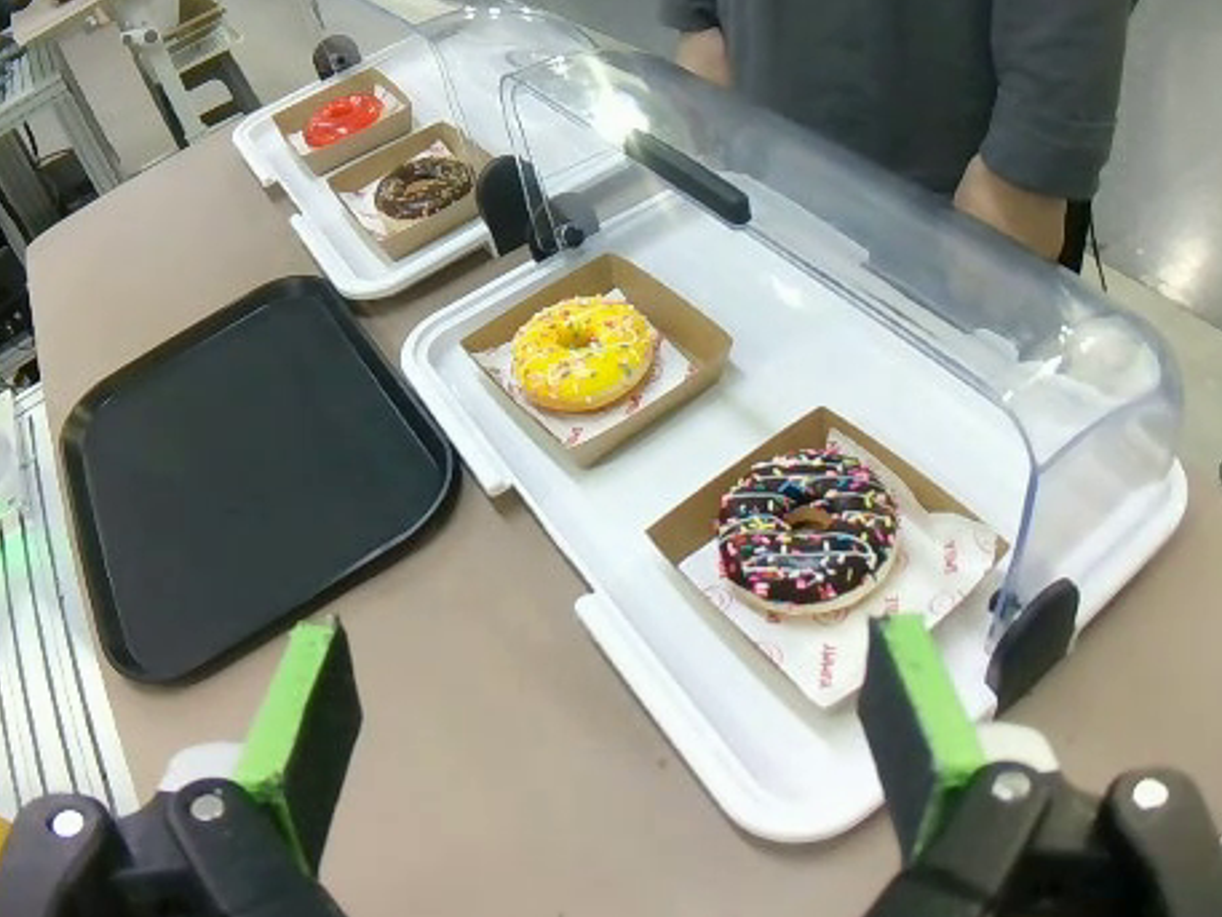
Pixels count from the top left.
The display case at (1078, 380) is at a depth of 13 inches.
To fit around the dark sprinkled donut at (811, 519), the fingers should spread 3 inches.
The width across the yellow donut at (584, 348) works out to 3 inches.
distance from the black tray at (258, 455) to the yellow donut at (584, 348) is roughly 10 inches
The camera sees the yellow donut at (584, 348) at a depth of 24 inches.
